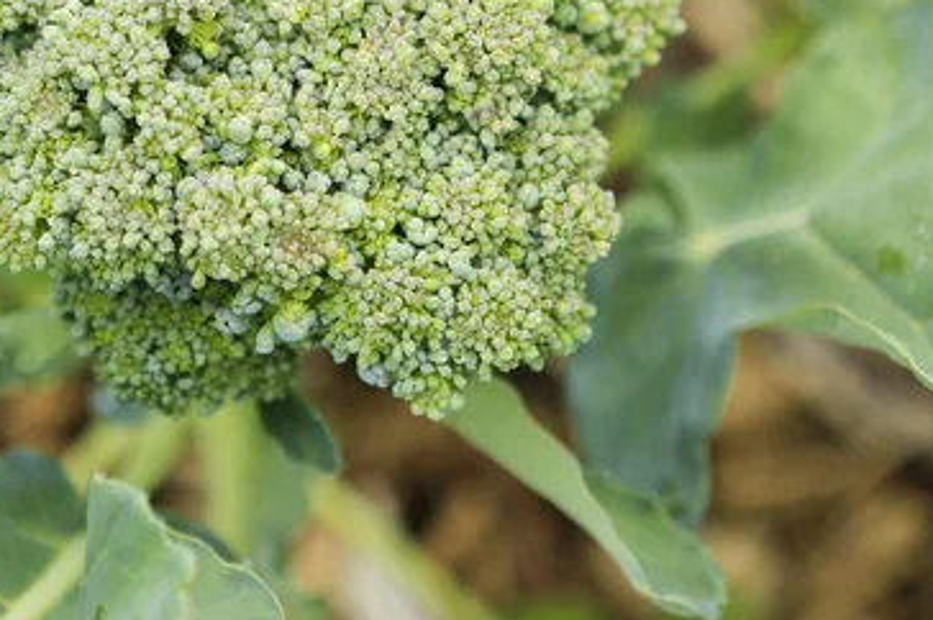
Of the blue-green waxy leaf near column 1, row 485 and the broccoli stem near column 231, row 472, the lower depth value goes to the blue-green waxy leaf.
The camera depth at the broccoli crown is 34 cm.
